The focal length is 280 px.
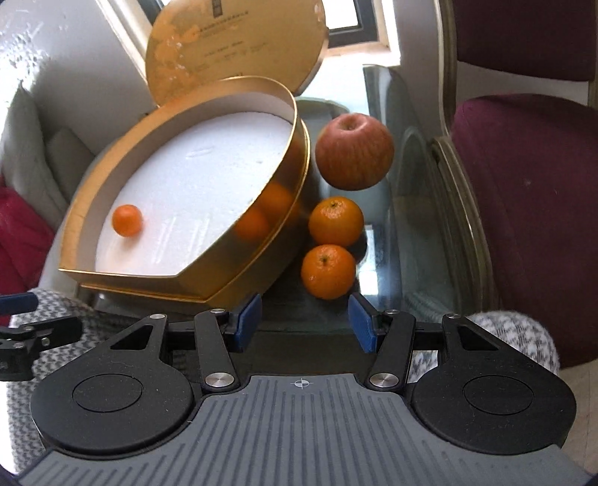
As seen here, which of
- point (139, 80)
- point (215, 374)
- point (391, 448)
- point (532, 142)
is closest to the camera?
point (391, 448)

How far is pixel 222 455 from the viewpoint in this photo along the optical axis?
37 mm

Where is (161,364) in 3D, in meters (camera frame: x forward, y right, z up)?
(0.061, -0.038, -0.032)

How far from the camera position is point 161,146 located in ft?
1.406

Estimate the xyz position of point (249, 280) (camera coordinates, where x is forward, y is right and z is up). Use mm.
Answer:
(235, -47, -32)

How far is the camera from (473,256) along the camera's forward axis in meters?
0.295

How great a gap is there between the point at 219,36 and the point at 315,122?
0.239 metres

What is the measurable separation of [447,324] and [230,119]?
410 millimetres

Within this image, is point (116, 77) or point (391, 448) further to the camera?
point (116, 77)

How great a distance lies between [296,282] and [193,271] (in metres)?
0.127

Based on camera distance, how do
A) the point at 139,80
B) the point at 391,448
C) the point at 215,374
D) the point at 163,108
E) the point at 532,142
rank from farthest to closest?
the point at 139,80 → the point at 163,108 → the point at 532,142 → the point at 215,374 → the point at 391,448

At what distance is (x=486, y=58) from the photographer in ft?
1.034

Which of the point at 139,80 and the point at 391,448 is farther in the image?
the point at 139,80

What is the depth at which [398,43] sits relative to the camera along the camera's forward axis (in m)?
0.418

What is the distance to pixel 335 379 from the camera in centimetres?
6.1

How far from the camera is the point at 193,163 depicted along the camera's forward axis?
0.364 meters

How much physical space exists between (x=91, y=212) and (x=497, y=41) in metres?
0.716

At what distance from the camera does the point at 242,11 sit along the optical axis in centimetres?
34.6

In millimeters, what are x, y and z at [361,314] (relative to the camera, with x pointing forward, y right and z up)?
(109, 23, -29)

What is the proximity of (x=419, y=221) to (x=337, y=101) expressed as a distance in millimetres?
275

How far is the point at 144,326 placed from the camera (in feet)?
0.267

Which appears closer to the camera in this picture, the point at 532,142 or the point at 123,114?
the point at 532,142

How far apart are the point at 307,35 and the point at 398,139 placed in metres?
0.223
